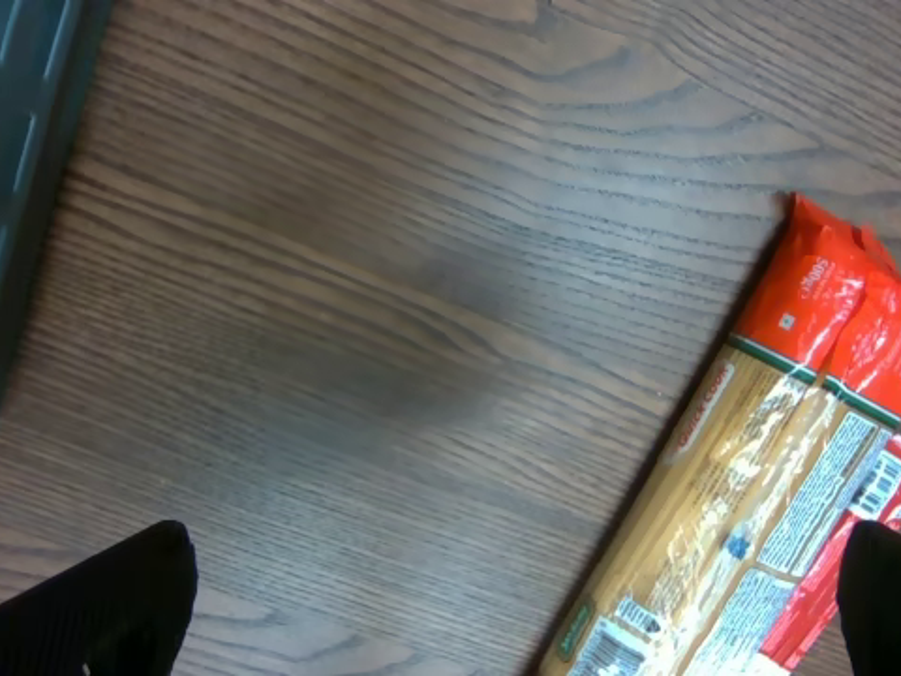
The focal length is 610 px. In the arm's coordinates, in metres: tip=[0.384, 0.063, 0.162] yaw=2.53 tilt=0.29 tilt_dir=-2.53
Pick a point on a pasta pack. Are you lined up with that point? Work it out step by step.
Pasta pack: pixel (787, 472)
Spot straight below the gripper: (465, 344)
Error right in the image ≈ 0.132 m
Error up in the image ≈ -0.049 m
Image right, in the arm's axes = (cos(yaw), sin(yaw)) = (cos(2.53), sin(2.53)) = (-0.819, 0.574)
Image up, in the arm's axes = (-sin(yaw), cos(yaw)) = (-0.574, -0.819)
Move = error right * image right + error up * image up = 0.132 * (-0.819, 0.574) + (-0.049) * (-0.574, -0.819) = (-0.080, 0.116) m
Target = tip + move = (0.384, 0.063) + (-0.080, 0.116) = (0.304, 0.179) m
Distance to move = sqrt((-0.080)^2 + 0.116^2) = 0.141 m
Lined up (within 0.02 m)? 0.141 >= 0.02, so no
